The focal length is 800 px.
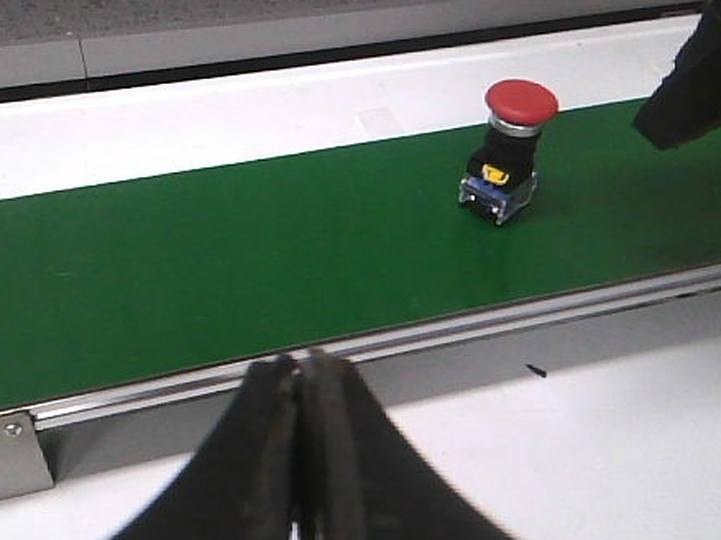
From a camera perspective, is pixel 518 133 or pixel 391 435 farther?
pixel 518 133

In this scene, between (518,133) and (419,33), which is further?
(419,33)

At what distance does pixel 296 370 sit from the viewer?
4.72 inches

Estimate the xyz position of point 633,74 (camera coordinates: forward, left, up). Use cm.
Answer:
(71.3, -23.5, 17.0)

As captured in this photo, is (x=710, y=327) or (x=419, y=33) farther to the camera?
(x=419, y=33)

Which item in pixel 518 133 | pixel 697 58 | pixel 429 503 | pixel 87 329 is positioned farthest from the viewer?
pixel 518 133

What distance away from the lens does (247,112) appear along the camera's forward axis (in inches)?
25.42

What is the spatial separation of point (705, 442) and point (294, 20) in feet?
1.429

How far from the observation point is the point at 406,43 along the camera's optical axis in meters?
0.719

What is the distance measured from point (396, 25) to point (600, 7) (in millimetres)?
201

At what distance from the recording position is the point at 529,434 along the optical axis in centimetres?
45.8

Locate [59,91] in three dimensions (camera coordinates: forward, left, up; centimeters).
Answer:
(64.7, 24.9, 14.8)

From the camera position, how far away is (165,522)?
0.073 meters

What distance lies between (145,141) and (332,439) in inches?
21.91

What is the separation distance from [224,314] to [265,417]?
319 millimetres

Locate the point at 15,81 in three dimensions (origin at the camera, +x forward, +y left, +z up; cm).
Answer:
(63.0, 28.0, 15.3)

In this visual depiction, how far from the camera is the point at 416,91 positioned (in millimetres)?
679

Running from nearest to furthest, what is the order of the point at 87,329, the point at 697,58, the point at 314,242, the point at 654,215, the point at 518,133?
the point at 697,58 → the point at 87,329 → the point at 518,133 → the point at 314,242 → the point at 654,215

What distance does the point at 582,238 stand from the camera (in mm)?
466

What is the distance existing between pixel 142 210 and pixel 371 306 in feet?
0.490

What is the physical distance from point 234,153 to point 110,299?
0.225 meters

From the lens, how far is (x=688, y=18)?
787 mm

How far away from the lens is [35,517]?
402 millimetres
